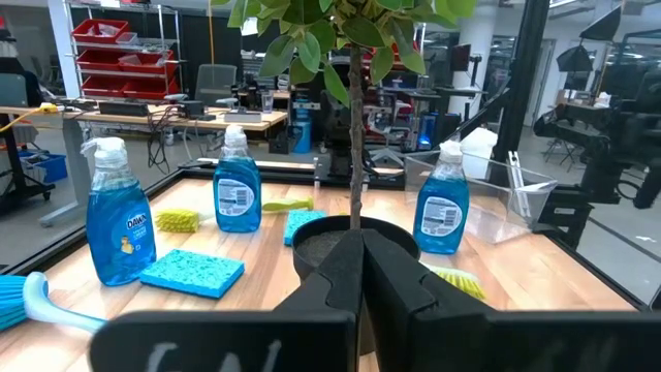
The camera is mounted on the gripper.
- nearer the camera, the sponge at <187, 272> or the blue bottle at <441, 210>: sponge
- distance the sponge at <187, 272> to the blue bottle at <441, 210> (m): 0.35
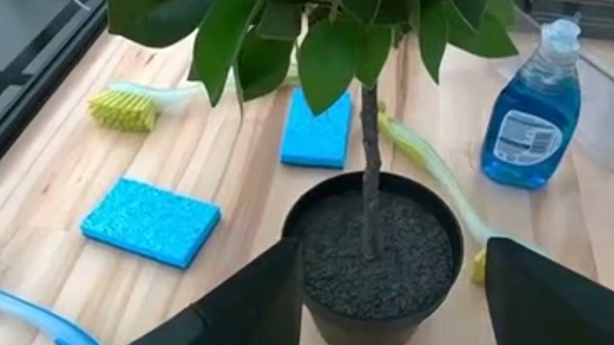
- distance the small blue bottle at <536, 108> to the blue sponge at <146, 220> (m): 0.35
